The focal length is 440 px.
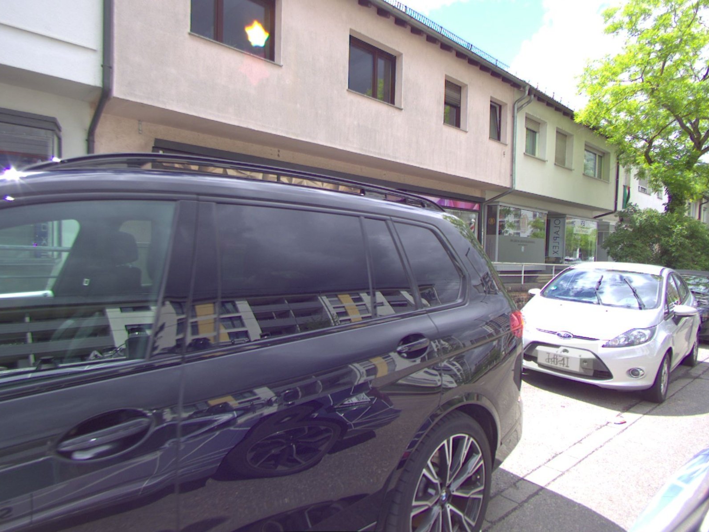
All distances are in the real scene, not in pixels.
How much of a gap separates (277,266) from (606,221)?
2519 cm

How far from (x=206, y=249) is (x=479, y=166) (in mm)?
12612

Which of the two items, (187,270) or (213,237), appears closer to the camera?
(187,270)

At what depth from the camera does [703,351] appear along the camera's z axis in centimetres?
789

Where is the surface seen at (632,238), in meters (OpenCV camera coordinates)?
(9.02, -0.87, 14.95)

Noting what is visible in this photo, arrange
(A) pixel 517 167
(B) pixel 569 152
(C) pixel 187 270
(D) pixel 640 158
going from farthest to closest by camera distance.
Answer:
(D) pixel 640 158 → (B) pixel 569 152 → (A) pixel 517 167 → (C) pixel 187 270

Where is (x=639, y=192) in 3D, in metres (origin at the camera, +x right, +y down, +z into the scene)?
(14.67, -3.65, 23.69)

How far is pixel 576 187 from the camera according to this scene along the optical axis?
18.0 metres

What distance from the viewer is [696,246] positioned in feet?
47.2

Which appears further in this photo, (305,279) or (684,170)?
(684,170)

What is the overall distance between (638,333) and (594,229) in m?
18.3

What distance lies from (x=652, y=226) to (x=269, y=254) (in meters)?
16.6

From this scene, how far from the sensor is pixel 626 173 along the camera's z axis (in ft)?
72.8

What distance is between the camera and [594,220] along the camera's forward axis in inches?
861

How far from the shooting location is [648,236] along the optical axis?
49.1 feet

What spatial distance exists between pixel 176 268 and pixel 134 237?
909 mm

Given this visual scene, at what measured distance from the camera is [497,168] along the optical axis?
45.2 feet

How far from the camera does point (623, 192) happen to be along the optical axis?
22062mm

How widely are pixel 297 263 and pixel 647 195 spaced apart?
2803 cm

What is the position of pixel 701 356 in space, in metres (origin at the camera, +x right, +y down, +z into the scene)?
(5.50, 1.38, 7.38)

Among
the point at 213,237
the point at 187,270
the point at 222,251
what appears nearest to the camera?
the point at 187,270

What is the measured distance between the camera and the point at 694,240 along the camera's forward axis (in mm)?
14307
